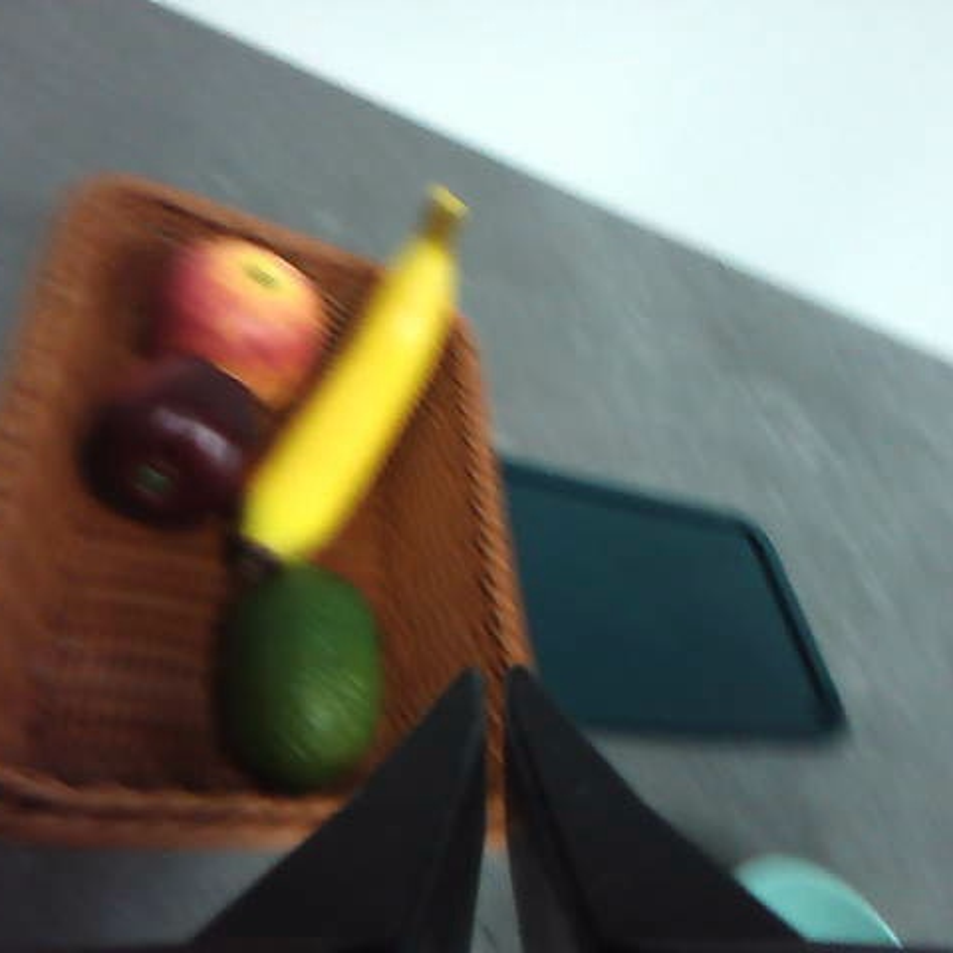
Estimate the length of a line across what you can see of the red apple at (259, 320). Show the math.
Real size ≈ 6.6 cm
Opposite edges: (171, 274), (318, 352)
Size in pixels = √((318 - 171)² + (352 - 274)²) = 166 px
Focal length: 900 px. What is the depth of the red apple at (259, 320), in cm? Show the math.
Distance = focal length · real size / size in pixels = 900 · 6.6 / 166 = 35.8 cm
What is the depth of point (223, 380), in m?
0.34
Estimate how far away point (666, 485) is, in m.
0.58
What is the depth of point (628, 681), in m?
0.45
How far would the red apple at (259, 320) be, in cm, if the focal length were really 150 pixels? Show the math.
Distance = focal length · real size / size in pixels = 150 · 6.6 / 166 = 6.0 cm
